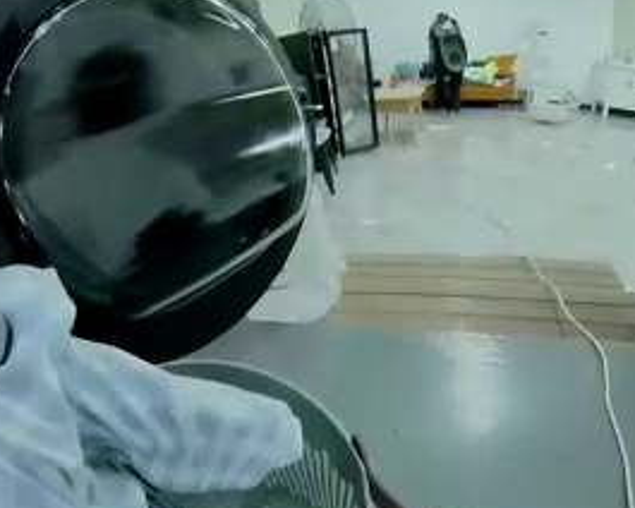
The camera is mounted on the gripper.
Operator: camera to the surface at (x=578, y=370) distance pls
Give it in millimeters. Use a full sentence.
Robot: Along the camera's viewing axis, the surface at (x=578, y=370) is 570mm out.
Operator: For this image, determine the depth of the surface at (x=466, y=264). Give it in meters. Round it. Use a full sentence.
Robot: In camera coordinates, the surface at (x=466, y=264) has a depth of 1.22m.
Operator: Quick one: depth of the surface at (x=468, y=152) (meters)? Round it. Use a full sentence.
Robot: The distance between the lens and the surface at (x=468, y=152) is 3.06m.
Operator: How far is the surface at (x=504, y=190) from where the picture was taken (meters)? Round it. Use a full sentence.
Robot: The camera sees the surface at (x=504, y=190) at a depth of 2.19m.
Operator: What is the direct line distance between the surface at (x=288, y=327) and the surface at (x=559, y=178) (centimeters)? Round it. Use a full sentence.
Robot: The distance of the surface at (x=288, y=327) from the surface at (x=559, y=178) is about 245cm.
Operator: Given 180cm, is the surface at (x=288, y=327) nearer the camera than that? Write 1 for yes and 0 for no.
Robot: 1
